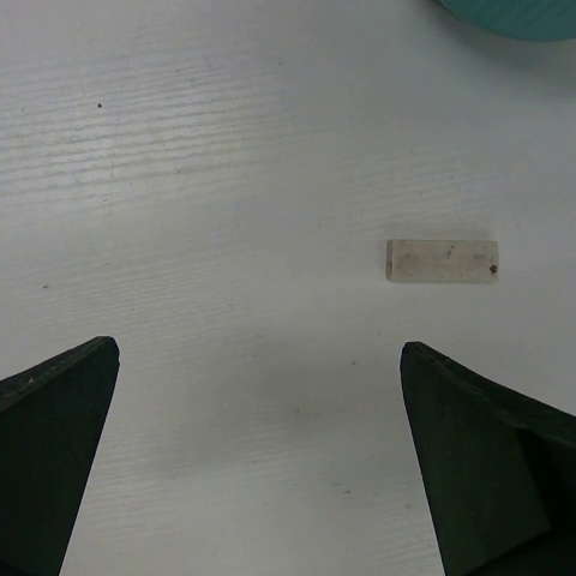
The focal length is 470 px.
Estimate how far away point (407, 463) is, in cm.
25.6
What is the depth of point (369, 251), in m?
0.240
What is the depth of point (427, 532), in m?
0.261
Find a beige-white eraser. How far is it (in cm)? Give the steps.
Location: (442, 261)
Opposite edges: (385, 260), (499, 262)
Apparent size = sqrt((499 - 385)^2 + (262 - 260)^2) = 114 px
True size: about 5.6 cm
Depth = focal length * true size / apparent size = 470 * 5.6 / 114 = 23.1 cm
